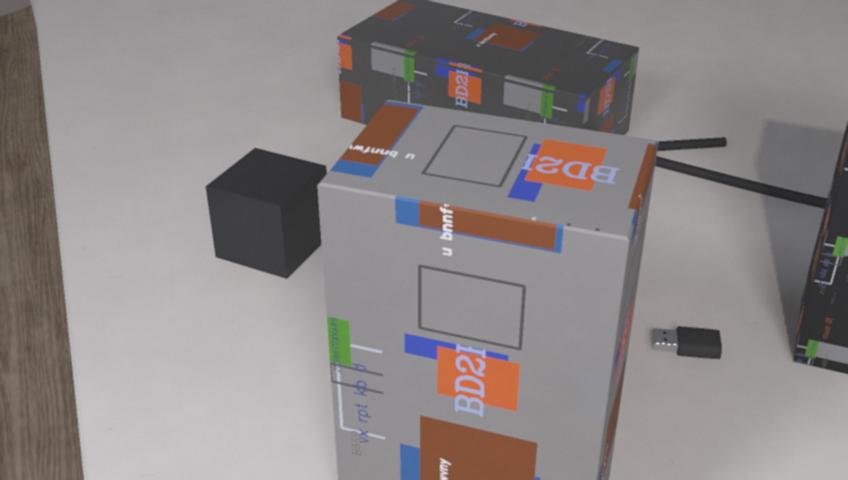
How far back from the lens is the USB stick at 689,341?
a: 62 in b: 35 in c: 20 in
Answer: c
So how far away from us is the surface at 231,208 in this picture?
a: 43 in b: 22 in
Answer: b
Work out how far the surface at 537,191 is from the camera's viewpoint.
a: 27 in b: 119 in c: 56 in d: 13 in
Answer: d
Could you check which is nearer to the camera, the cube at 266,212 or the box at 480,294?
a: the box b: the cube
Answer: a
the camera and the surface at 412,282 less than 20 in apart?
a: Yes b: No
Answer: a
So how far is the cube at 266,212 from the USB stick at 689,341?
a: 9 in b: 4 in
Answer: a
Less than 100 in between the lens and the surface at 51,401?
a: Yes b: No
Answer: a
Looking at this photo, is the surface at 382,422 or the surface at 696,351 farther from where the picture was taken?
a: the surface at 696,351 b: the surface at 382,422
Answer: a
